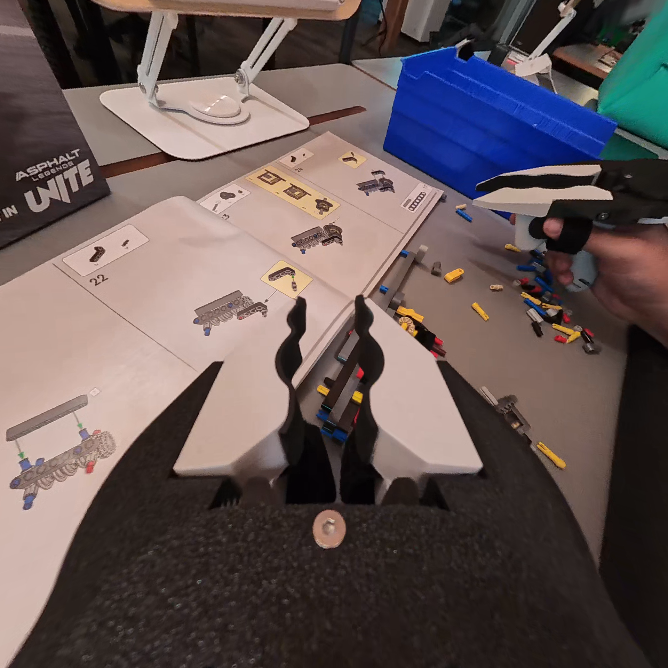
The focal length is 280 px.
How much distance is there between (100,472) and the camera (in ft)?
0.487

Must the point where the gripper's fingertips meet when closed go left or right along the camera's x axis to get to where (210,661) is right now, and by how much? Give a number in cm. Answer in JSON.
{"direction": "left", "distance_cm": 1.6}

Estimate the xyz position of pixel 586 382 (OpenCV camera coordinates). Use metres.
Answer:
(0.239, 0.045, 0.265)

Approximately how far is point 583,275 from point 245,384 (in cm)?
35.9

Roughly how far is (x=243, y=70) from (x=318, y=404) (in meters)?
0.479

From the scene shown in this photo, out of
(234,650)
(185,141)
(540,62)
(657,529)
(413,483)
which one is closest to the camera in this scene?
(234,650)

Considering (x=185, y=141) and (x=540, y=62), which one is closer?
(x=185, y=141)

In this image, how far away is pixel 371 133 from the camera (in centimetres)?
45.3

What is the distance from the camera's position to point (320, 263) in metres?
0.264

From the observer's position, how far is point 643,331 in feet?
0.998

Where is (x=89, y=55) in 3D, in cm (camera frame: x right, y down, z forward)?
(-126.8, -144.5, 145.6)

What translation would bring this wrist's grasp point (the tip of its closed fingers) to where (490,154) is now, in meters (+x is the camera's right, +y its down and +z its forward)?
(0.200, -0.216, 0.206)

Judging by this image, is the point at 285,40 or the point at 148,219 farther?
the point at 285,40

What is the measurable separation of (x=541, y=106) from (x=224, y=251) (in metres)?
0.549

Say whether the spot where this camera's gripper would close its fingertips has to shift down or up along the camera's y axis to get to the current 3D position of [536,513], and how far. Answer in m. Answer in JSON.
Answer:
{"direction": "down", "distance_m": 0.050}

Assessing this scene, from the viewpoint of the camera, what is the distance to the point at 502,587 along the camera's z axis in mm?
43

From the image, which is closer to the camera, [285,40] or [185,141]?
[185,141]

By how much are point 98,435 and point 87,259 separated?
13.0 centimetres

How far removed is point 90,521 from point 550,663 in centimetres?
7.8

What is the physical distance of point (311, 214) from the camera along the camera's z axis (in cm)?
30.1

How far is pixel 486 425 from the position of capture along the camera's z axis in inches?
2.89

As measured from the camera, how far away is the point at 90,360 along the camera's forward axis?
0.573 feet

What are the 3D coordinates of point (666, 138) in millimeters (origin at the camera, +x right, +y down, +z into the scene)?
(1000, -586, 842)

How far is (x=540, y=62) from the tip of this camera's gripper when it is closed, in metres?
1.392

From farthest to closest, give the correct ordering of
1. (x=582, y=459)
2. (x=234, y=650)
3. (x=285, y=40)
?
(x=285, y=40), (x=582, y=459), (x=234, y=650)

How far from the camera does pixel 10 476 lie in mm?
140

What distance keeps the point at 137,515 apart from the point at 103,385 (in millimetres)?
153
